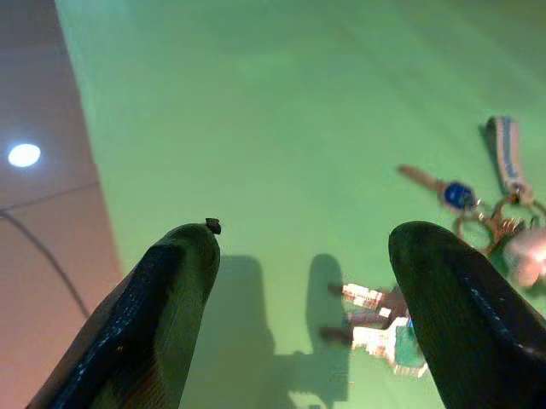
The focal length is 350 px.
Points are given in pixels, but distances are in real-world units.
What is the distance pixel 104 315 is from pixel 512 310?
0.244 feet

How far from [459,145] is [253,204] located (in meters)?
0.155

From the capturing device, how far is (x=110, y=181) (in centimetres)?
20.3

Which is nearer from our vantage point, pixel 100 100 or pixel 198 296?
pixel 198 296

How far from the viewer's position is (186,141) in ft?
0.735

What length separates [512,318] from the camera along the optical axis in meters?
0.061

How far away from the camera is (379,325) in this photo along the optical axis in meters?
0.167

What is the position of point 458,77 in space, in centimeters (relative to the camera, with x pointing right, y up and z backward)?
(15.4, 11.0, -29.1)

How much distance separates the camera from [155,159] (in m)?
0.214

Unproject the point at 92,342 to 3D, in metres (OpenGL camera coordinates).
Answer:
(-0.032, -0.023, -0.059)

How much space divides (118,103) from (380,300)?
21.1cm

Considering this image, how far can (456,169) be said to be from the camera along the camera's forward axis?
0.756 feet

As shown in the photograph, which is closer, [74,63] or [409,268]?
[409,268]

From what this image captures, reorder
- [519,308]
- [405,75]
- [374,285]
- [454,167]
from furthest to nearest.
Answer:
1. [405,75]
2. [454,167]
3. [374,285]
4. [519,308]

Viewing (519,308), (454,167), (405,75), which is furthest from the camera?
(405,75)

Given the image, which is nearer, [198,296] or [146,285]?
[146,285]

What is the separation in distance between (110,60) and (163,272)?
0.252m

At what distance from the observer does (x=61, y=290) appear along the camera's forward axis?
715mm

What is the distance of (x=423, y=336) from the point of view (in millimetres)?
85

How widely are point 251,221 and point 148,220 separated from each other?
0.057 meters

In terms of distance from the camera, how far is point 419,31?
325 mm

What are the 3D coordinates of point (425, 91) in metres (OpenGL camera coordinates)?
(0.119, 0.092, -0.275)

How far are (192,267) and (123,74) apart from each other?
8.92 inches
